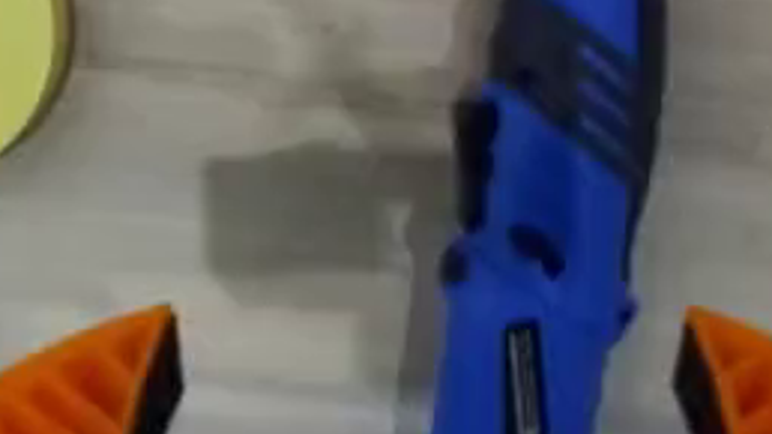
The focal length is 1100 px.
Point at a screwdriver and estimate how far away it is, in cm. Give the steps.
Position in the image: (543, 324)
Opposite edges: (443, 263), (633, 287)
Apparent span = √((633 − 443)² + (287 − 263)²) = 192 px
Physical span ≈ 5.2 cm
Depth = focal length × physical span ÷ apparent span = 1100 × 5.2 ÷ 192 = 29.8 cm
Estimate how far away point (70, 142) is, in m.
0.313
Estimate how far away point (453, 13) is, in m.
0.304
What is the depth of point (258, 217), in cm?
32.1
